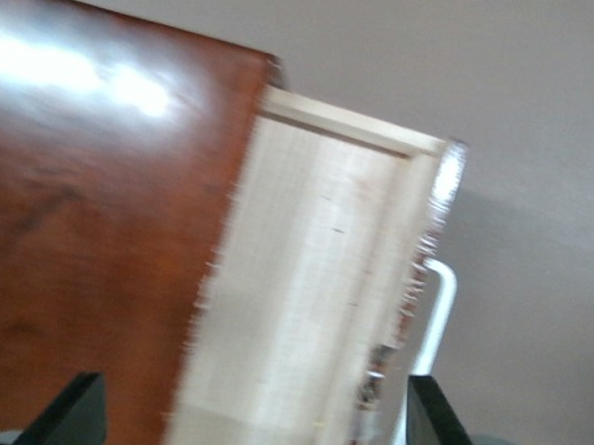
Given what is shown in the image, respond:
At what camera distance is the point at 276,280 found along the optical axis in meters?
0.398

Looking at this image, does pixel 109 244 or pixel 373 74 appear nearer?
pixel 109 244

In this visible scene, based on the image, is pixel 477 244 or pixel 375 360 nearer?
pixel 375 360

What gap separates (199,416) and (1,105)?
264mm

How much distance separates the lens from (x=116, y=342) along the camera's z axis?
317 millimetres

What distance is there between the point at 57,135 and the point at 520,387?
0.477 meters

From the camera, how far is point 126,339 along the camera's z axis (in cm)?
31.6

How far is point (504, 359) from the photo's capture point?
51.8 centimetres

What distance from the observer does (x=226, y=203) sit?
0.310 meters

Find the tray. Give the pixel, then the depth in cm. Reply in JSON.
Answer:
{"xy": [297, 321], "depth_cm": 39.8}

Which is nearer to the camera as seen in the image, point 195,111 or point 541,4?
point 195,111

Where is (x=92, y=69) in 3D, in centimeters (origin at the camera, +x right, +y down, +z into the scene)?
(-12.7, -9.5, 31.1)

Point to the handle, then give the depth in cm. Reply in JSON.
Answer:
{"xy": [430, 347], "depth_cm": 52.0}

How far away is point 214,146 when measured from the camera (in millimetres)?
309

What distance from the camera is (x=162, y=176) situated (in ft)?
1.021

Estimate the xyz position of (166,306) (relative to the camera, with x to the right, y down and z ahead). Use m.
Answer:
(-0.080, 0.051, 0.314)

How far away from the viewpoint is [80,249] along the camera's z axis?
1.035 ft

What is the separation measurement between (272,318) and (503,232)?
10.22 inches

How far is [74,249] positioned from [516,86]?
1.412 feet
